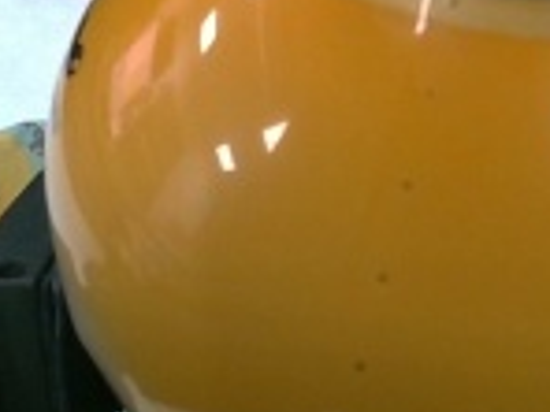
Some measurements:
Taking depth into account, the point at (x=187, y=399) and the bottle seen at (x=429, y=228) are 2.4cm apart.
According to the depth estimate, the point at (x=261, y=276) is 5.5cm from the camera.
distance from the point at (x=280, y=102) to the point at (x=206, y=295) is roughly 1.5cm
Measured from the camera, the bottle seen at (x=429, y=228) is 5.2cm away.
